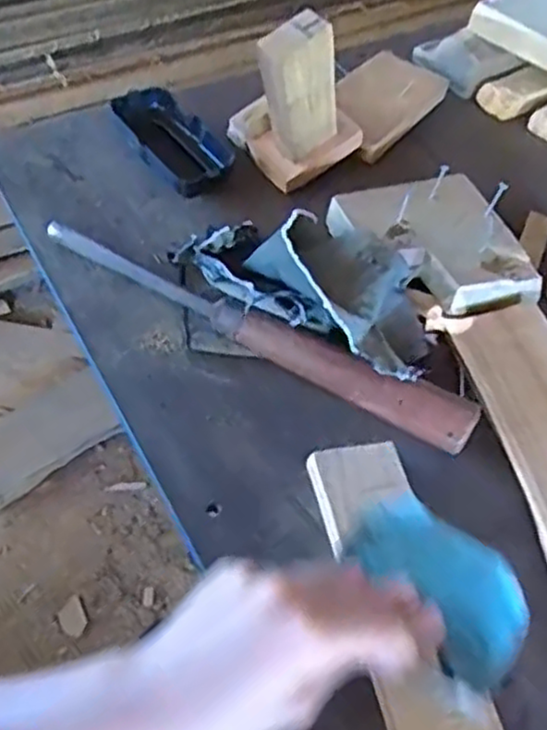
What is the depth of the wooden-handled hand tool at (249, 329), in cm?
43.3
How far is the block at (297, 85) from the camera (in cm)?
48.8
